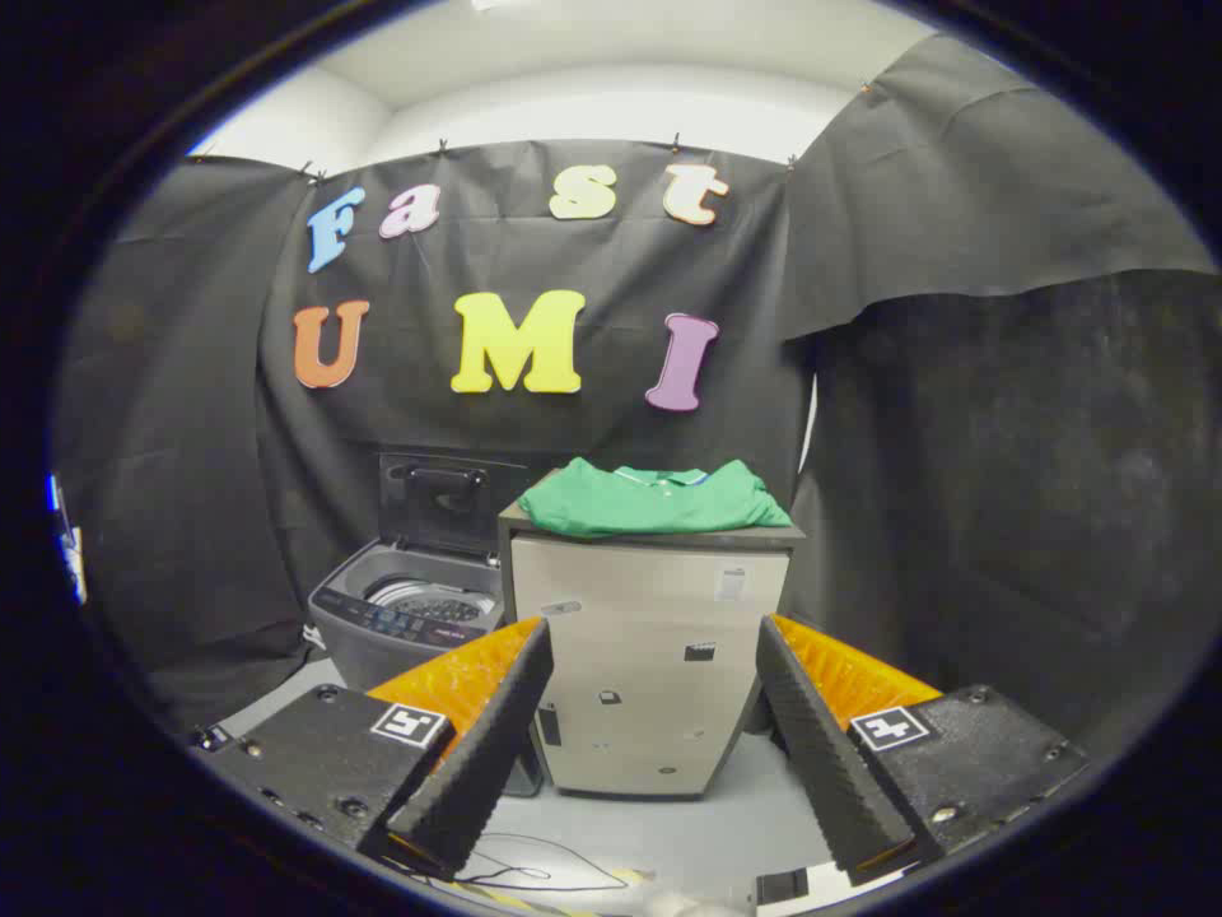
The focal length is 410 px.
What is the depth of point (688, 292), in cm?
101.1
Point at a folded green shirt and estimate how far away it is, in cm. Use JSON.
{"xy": [658, 499], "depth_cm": 54.3}
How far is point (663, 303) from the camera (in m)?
1.016
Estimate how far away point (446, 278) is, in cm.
93.5
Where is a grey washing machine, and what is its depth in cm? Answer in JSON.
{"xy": [399, 618], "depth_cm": 52.1}
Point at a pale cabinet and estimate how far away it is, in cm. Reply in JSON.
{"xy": [647, 664], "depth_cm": 51.7}
